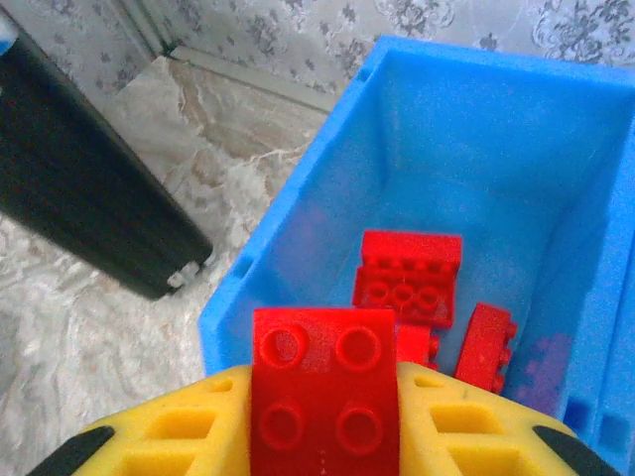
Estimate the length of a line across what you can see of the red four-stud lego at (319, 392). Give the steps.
Actual size ~ 3.0 cm
Endpoints: (251, 392), (397, 392)
Size in the image = 397 - 251 = 146 px
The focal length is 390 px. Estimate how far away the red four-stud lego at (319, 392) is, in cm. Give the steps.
Distance from the camera = focal length * actual size / size in the image = 390 * 3.0 / 146 = 8.0 cm
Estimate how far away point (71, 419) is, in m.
0.280
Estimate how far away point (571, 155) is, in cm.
23.5
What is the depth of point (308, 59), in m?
0.390
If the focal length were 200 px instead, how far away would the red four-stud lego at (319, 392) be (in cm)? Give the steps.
Distance from the camera = focal length * actual size / size in the image = 200 * 3.0 / 146 = 4.1 cm
